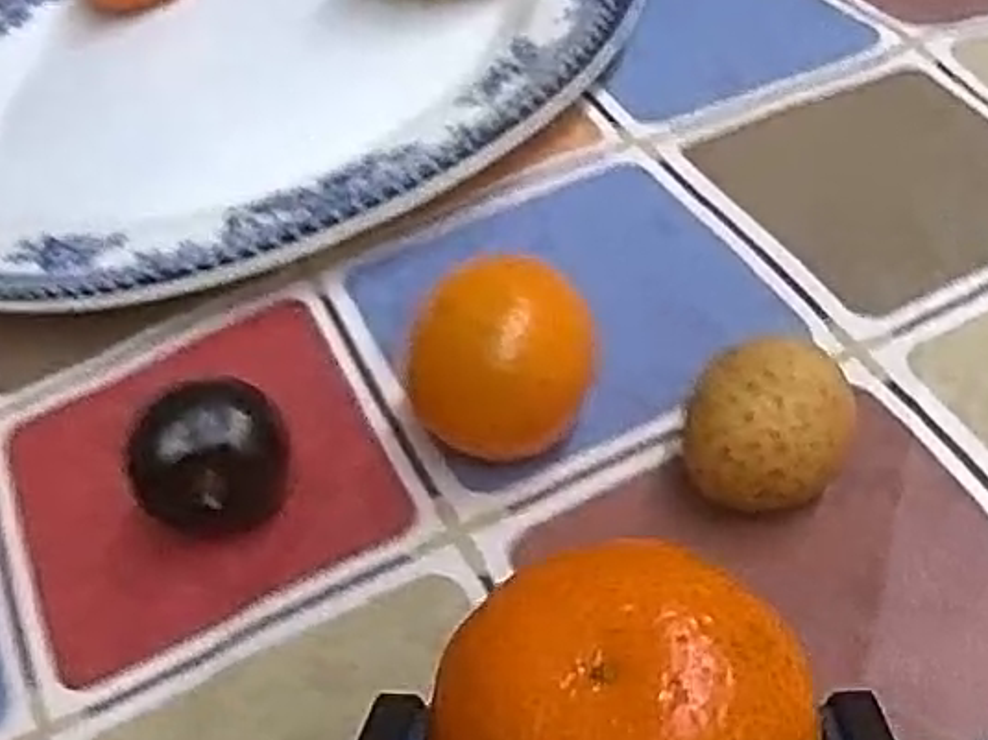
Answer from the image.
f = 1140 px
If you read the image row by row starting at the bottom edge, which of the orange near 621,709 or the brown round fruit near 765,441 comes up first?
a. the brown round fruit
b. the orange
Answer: b. the orange
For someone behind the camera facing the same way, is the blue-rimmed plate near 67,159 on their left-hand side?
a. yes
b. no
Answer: a. yes
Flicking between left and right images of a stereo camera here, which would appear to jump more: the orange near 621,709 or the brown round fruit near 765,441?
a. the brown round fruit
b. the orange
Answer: b. the orange
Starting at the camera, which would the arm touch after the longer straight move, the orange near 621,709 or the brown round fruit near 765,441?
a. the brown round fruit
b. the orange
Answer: a. the brown round fruit
